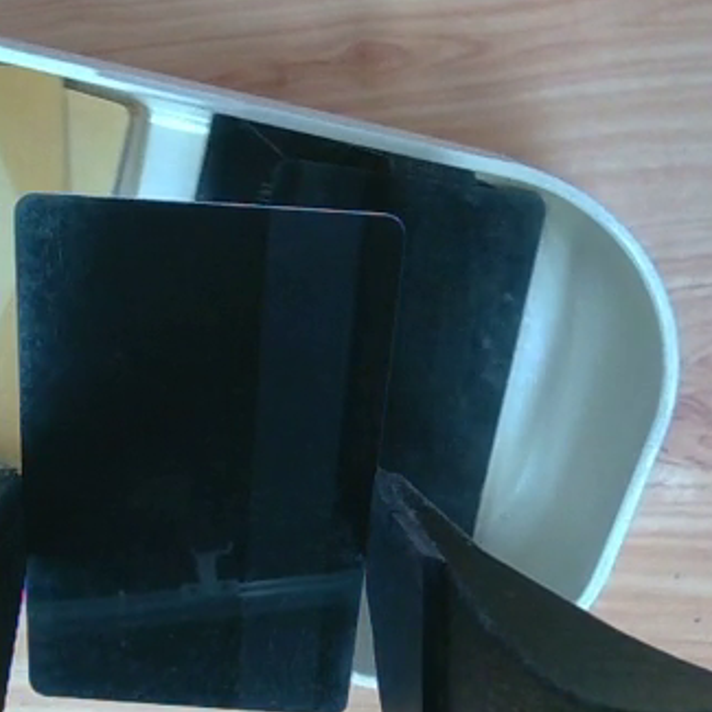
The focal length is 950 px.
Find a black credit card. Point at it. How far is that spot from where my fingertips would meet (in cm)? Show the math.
Where the fingertips would meet: at (200, 502), depth ≈ 14.9 cm
Black credit card: at (204, 318), depth ≈ 13.4 cm
Ahead = object depth - fingertip depth = 13.4 - 14.9 = -1.5 cm
Right of the fingertips ≈ 0.1 cm
Down from the fingertips ≈ -2.8 cm
Total distance = √(ahead² + right² + down²) = √((-1.5)² + 0.1² + (-2.8)²) = 3.2 cm
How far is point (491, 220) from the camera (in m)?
0.183
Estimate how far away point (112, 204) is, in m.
0.129
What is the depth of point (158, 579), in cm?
14.6
